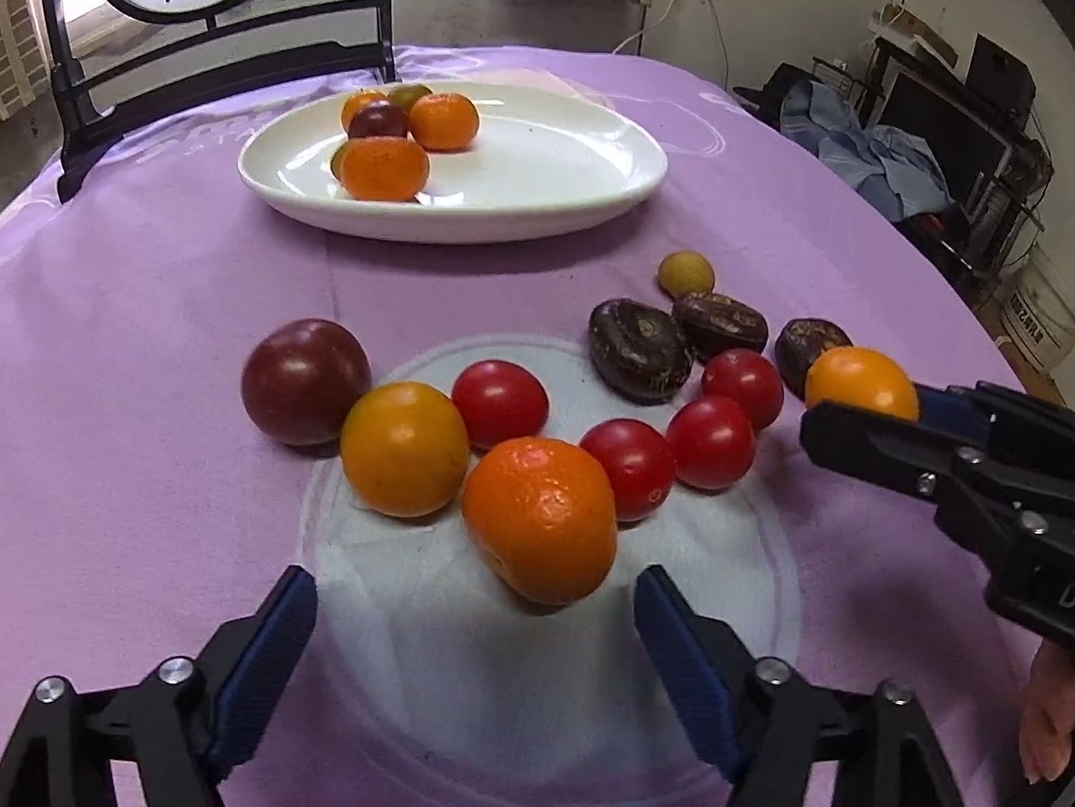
The range from the camera to the orange tomato seen at x=404, y=436 is 12 centimetres.
To grasp the orange tomato seen at x=404, y=436, the gripper must open about 3 centimetres.
The estimated depth of the white oval plate seen at x=549, y=163 from the camera is 27 centimetres.
